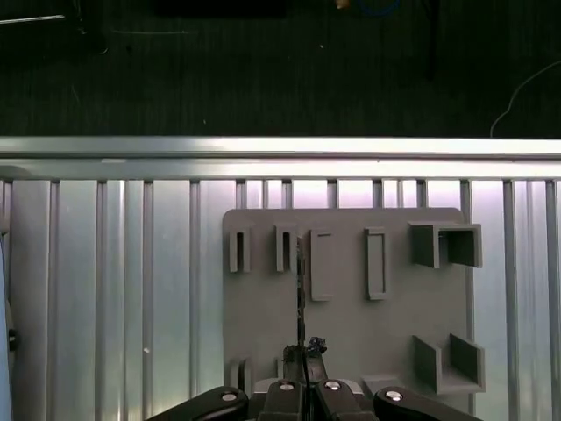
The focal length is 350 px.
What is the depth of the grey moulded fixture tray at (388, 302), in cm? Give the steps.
Physical span ≈ 21.6 cm
Opposite edges: (223, 310), (471, 308)
Span in pixels = √((471 − 223)² + (310 − 308)²) = 248 px
Distance = focal length × physical span / span in pixels = 350 × 21.6 / 248 = 30.5 cm
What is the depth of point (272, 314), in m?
0.290
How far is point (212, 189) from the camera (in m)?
0.298
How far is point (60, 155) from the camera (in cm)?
29.3
